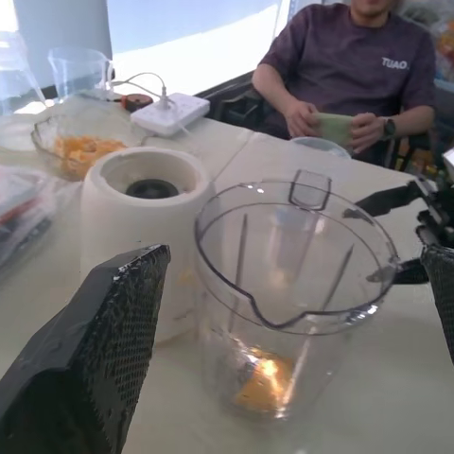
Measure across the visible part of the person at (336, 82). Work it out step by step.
Physical span: about 53.6 cm
Endpoints: (253, 82), (433, 82)
Apparent span = 433 - 253 = 180 px
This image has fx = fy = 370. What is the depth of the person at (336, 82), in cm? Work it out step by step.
Distance from the camera = focal length * physical span / apparent span = 370 * 53.6 / 180 = 110.2 cm
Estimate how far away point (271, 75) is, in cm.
109.5
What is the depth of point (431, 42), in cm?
106.3
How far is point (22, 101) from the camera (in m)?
0.551
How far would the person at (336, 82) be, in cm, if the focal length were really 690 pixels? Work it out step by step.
Distance from the camera = focal length * physical span / apparent span = 690 * 53.6 / 180 = 205.5 cm
